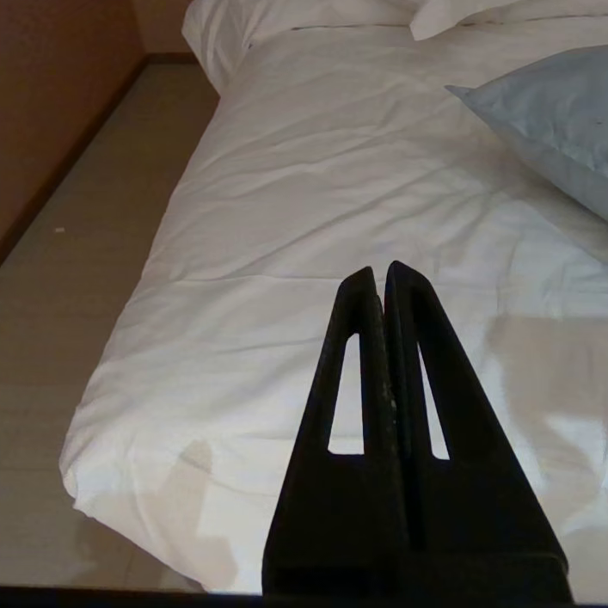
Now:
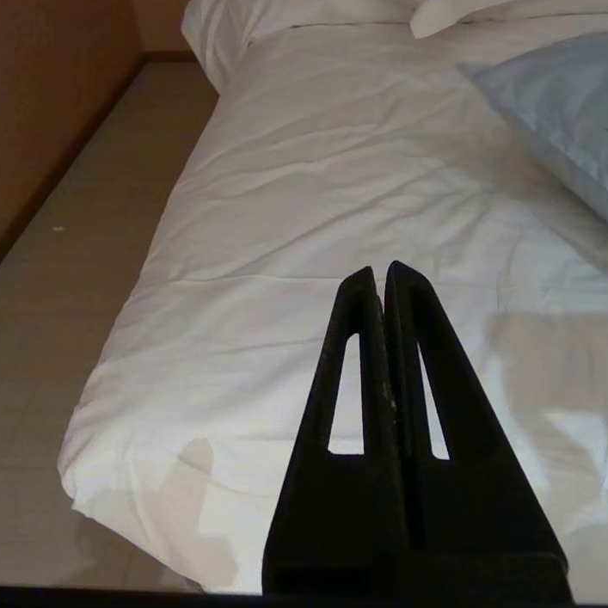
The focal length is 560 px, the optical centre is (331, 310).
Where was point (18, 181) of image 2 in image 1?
[20, 183]
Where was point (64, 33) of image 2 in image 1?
[65, 36]
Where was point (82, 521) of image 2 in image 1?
[83, 521]
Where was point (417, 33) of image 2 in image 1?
[417, 36]
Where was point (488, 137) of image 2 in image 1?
[488, 138]
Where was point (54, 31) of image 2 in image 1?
[56, 33]
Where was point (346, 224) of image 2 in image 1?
[347, 225]
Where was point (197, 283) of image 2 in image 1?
[198, 283]
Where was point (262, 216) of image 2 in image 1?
[263, 217]
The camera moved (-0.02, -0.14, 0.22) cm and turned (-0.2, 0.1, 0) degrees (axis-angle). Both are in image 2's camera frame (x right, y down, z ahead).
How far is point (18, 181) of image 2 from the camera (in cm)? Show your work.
In image 1: (20, 183)
Lens distortion: small
Without the rotation = (20, 183) rotated by (0.2, -0.1, 0) degrees = (18, 181)
Disparity in x = 18 - 18 = 0 px, too small to triangulate
Depth by eye ≈ 160.4 cm
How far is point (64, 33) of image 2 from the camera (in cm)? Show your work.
In image 1: (65, 36)
Lens distortion: small
Without the rotation = (65, 36) rotated by (0.2, -0.1, 0) degrees = (63, 33)
Disparity in x = 63 - 64 = -1 px, too small to triangulate
Depth by eye ≈ 180.1 cm
